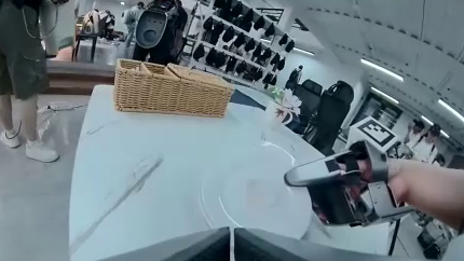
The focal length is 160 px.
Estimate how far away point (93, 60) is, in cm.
223.3
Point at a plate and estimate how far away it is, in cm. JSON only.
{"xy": [234, 203], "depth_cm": 21.4}
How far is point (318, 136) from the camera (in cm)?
143.3
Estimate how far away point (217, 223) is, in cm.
18.0
